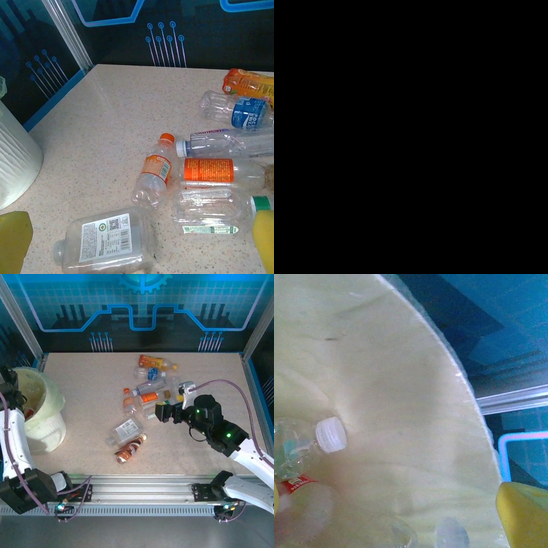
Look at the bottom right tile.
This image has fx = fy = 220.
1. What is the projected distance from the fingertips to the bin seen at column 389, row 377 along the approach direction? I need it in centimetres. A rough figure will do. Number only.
8
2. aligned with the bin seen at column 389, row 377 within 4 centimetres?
yes
